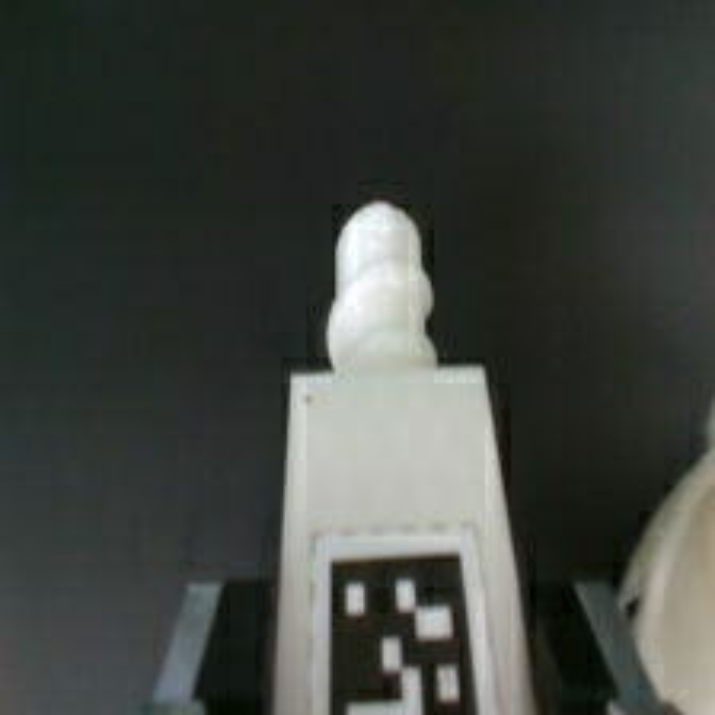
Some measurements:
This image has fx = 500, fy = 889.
Where along the depth axis is point (x=528, y=33), counting from the camera (millimeters)?
approx. 184 mm

If I'm looking through this camera, how far away is point (x=301, y=253) (millimeters)?
approx. 187 mm

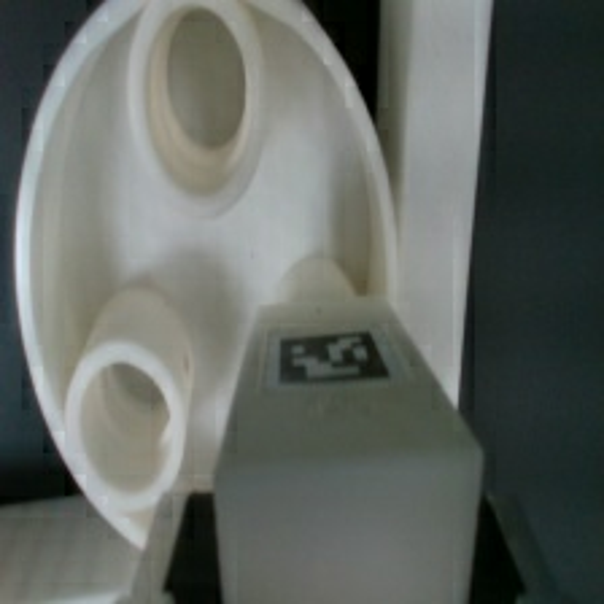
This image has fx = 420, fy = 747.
Where along the depth axis is point (x=519, y=395), counting from the camera (millimeters)?
approx. 172 mm

If I'm looking through this camera, how far away is point (x=451, y=362) (millimeters)?
approx. 129 mm

